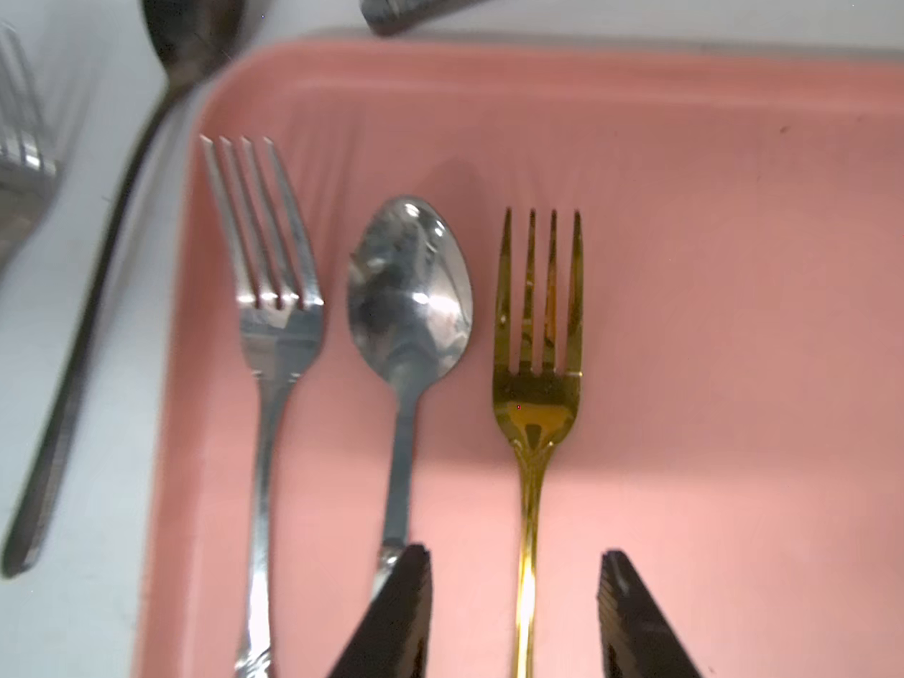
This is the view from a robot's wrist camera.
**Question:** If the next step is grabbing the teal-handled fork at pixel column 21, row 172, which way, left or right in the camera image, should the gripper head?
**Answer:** left

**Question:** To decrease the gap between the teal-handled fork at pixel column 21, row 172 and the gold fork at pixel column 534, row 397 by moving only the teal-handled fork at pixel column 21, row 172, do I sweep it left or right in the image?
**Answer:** right

